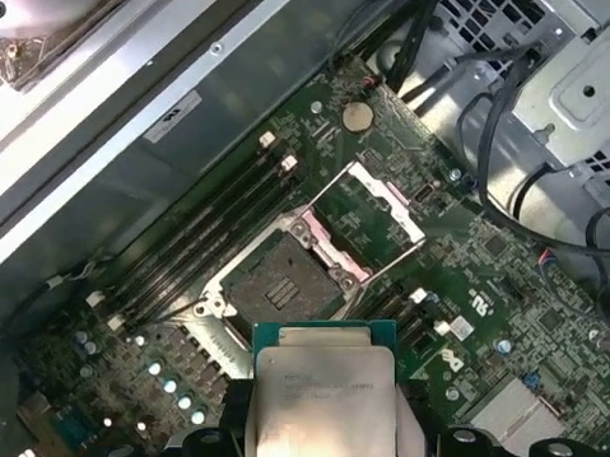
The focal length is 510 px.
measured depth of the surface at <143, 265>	33 cm
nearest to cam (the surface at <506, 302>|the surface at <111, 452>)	the surface at <111, 452>
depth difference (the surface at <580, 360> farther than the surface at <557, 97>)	8 cm
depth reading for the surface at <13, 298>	26 cm
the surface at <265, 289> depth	33 cm
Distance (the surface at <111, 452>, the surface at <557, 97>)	25 cm
